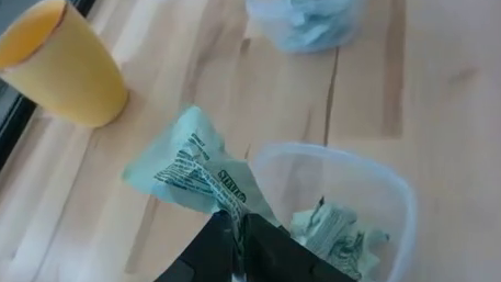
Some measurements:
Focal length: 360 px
- estimated 3D distance, the orange cup at (53, 60) to the small pale green wrinkly packet at (184, 170) (cm): 22
- longest extent of the orange cup (cm): 12
- object width the orange cup (cm): 8
- further back: the small pale green wrinkly packet at (184, 170) or the orange cup: orange cup
